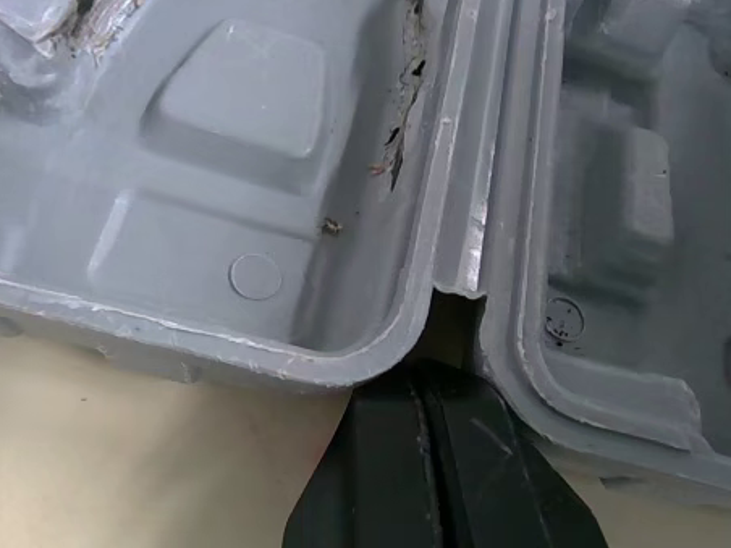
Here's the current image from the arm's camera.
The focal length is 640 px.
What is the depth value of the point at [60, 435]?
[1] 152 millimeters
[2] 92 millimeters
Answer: 2
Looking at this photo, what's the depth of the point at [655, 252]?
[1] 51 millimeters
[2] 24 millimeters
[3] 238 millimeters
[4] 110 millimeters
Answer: 4
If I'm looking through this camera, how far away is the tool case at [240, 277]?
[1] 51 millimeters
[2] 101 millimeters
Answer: 2
